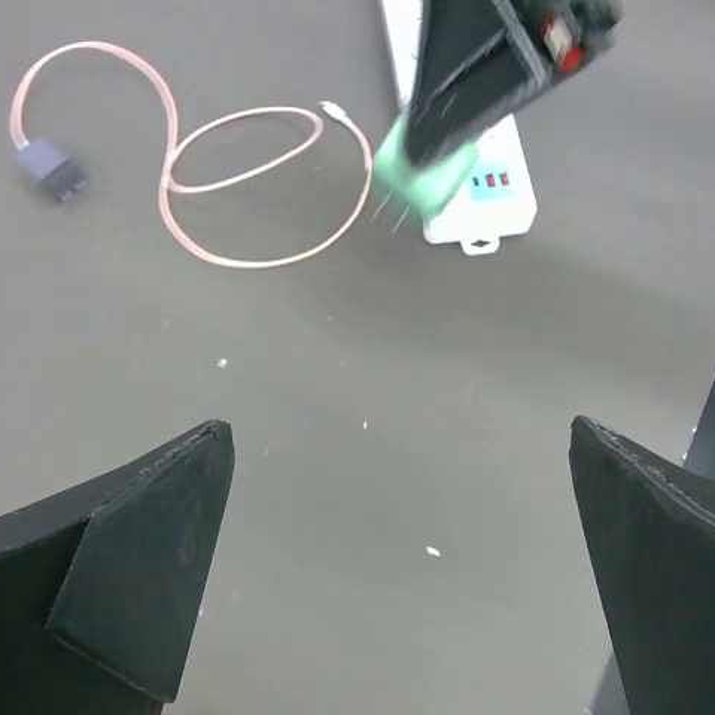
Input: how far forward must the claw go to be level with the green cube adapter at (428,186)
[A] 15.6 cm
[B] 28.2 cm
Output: A
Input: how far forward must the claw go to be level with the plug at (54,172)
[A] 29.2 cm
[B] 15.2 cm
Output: A
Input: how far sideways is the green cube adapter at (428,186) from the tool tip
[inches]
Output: Right by 0.5 in.
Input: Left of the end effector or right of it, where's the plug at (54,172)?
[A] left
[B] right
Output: A
